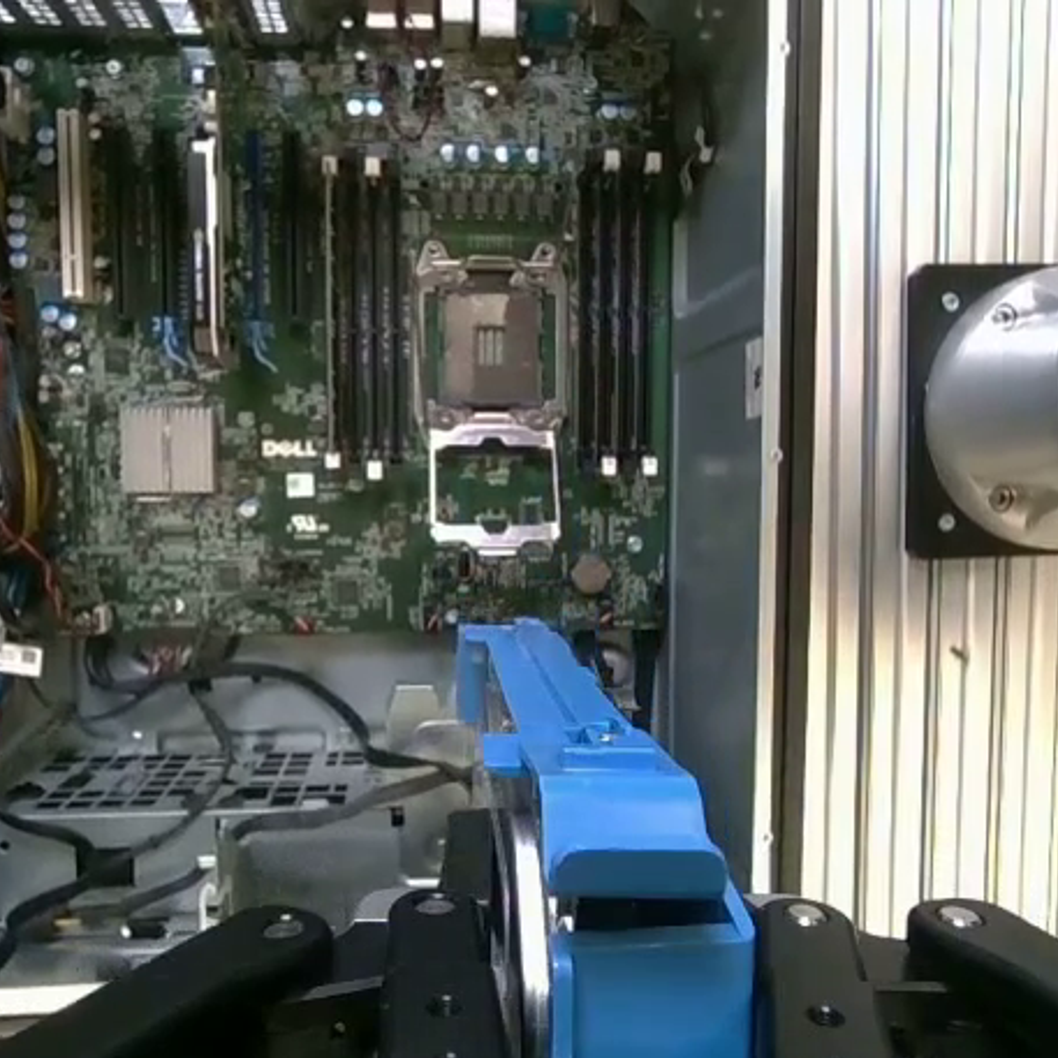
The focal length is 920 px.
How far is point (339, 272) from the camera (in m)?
0.451
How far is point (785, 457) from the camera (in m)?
0.326
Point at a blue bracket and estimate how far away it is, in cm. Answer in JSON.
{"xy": [651, 996], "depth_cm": 10.4}
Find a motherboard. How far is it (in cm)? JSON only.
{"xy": [341, 283], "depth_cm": 45.2}
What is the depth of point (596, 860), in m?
0.107
